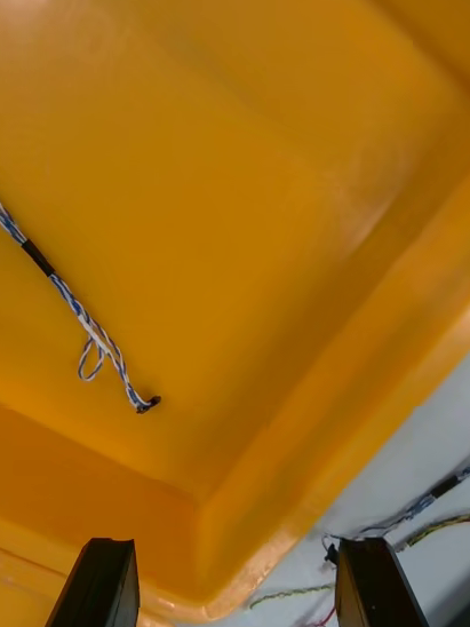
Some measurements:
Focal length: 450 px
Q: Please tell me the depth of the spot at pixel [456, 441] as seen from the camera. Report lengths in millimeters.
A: 276
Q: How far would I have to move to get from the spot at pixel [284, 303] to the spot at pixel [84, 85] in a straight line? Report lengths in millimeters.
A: 138
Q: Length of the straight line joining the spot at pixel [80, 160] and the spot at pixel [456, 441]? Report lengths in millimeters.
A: 266
